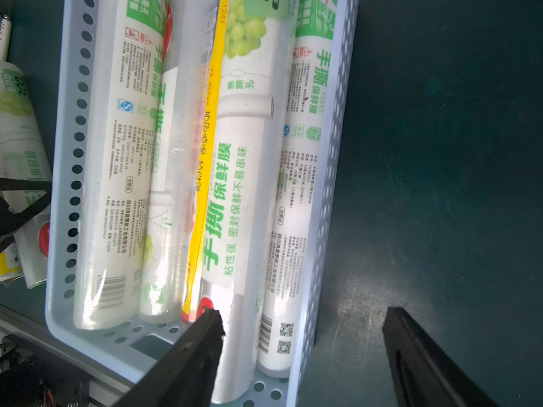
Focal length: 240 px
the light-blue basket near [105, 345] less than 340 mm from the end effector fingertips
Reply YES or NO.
YES.

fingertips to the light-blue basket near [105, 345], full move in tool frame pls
Left 171 mm, down 118 mm, forward 66 mm.

